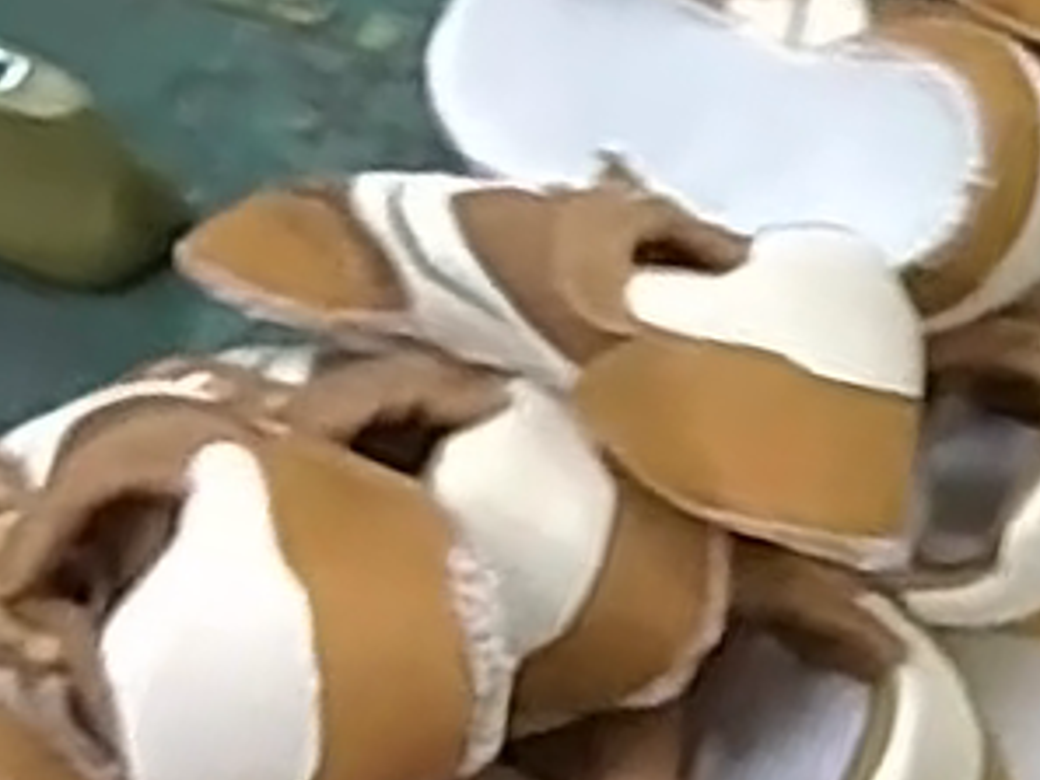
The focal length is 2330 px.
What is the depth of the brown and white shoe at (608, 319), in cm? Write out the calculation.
Opposite edges: (179, 238), (916, 455)
True span parallel to the image plane ≈ 18.6 cm
Span in the image = √((916 − 179)² + (455 − 238)²) = 768 px
Depth = focal length × true span ÷ span in the image = 2330 × 18.6 ÷ 768 = 56.4 cm
